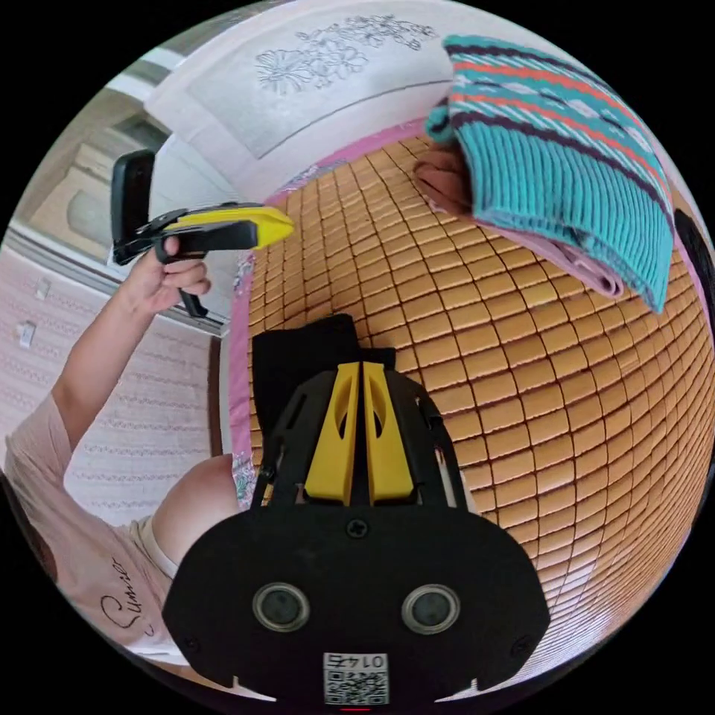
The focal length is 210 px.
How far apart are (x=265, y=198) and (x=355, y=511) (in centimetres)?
60.2

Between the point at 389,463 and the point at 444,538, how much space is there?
3.0 cm

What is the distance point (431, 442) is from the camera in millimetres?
71

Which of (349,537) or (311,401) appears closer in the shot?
(349,537)

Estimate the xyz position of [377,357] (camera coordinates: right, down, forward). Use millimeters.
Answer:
(16, -5, 182)

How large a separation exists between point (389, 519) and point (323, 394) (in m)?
0.059

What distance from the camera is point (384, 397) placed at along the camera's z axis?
0.090m

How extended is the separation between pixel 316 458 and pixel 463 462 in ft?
0.402

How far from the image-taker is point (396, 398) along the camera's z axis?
0.089 metres

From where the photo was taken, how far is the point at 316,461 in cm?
6.6

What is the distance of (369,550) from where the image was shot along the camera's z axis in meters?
0.038

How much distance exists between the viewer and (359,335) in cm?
19.6

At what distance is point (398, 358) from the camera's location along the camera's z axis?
176 mm

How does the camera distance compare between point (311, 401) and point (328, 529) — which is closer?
point (328, 529)

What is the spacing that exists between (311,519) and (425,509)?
30 millimetres

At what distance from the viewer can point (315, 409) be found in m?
0.085

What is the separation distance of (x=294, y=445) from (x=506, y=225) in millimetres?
213

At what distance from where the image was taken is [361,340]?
194 millimetres

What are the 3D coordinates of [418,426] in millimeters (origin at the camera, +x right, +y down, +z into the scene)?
(23, 24, 77)

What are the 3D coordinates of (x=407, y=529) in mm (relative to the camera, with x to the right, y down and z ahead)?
(12, 42, 42)
